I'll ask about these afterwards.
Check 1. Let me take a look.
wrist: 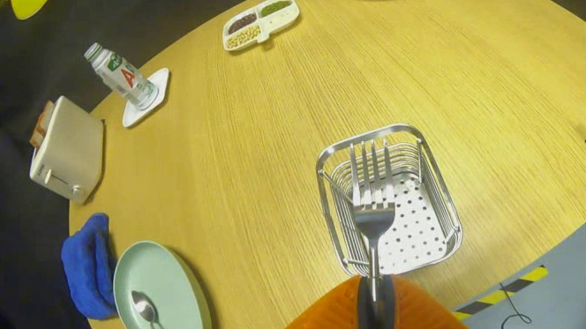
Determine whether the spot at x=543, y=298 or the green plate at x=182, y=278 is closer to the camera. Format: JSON {"answer": "green plate at x=182, y=278"}
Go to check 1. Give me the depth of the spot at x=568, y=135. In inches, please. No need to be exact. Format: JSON {"answer_in": 8}
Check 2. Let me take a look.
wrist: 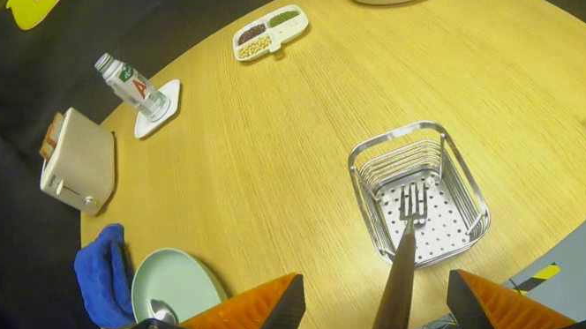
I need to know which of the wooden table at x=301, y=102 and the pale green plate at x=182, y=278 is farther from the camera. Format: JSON {"answer": "wooden table"}
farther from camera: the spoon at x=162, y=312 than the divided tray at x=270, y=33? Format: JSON {"answer": false}
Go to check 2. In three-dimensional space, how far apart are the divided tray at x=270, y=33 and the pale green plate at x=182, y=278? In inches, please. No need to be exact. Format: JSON {"answer_in": 20}
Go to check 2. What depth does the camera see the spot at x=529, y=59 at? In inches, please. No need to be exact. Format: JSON {"answer_in": 10}
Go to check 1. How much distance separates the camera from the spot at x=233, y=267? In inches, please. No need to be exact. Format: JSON {"answer_in": 12}
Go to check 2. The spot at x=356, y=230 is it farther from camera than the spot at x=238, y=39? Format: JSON {"answer": false}
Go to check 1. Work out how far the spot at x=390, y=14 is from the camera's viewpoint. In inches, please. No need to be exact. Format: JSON {"answer_in": 15}
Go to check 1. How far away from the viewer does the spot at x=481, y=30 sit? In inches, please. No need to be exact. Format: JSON {"answer_in": 12}
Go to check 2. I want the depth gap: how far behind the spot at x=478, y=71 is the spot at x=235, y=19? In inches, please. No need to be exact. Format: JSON {"answer_in": 16}
